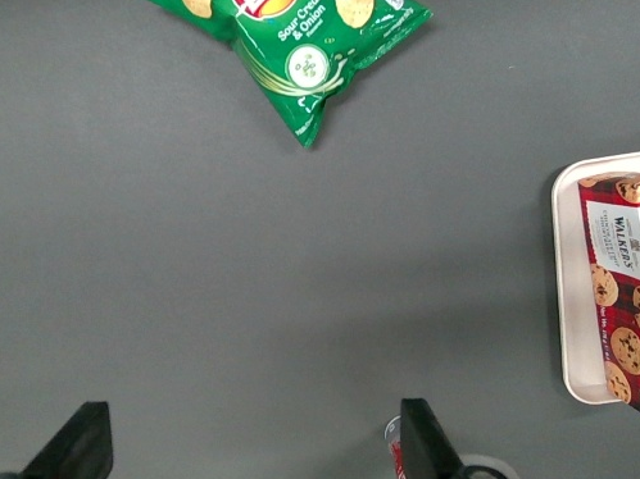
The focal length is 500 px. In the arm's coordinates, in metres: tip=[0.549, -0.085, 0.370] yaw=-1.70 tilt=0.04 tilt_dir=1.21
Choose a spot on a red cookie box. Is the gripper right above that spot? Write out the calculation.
Red cookie box: at (634, 213)
Going straight down, the gripper lands at: (288, 237)
Offset right in the image ≈ 0.302 m
Offset up in the image ≈ 0.031 m
Image right, in the arm's axes = (cos(yaw), sin(yaw)) = (cos(-1.70), sin(-1.70)) = (-0.129, -0.992)
Image up, in the arm's axes = (-sin(yaw), cos(yaw)) = (0.992, -0.129)
Move = offset right × image right + offset up × image up = 0.302 × (-0.129, -0.992) + 0.031 × (0.992, -0.129) = (-0.008, -0.304) m
Goal = tip + move = (0.549, -0.085) + (-0.008, -0.304) = (0.541, -0.389) m
Distance to move = √((-0.008)² + (-0.304)²) = 0.304 m
Lined up (within 0.02 m)? 0.304 ≥ 0.02, so no
